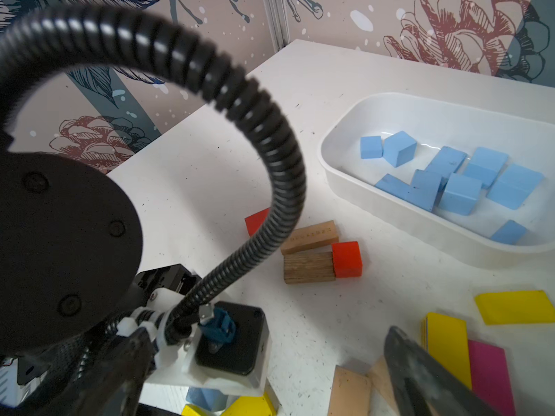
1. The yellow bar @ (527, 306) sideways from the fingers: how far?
Just about 0.230 metres to the right.
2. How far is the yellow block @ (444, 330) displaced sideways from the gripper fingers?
From here, 0.151 metres to the right.
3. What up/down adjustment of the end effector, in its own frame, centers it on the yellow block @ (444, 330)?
You'd move 0.092 metres down.
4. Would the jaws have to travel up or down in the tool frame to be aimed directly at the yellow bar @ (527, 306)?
It's down.
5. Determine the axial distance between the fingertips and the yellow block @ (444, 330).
0.074 metres.
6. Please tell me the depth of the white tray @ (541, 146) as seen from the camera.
It's roughly 0.250 metres from the lens.
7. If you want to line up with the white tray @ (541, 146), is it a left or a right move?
Right, no doubt.
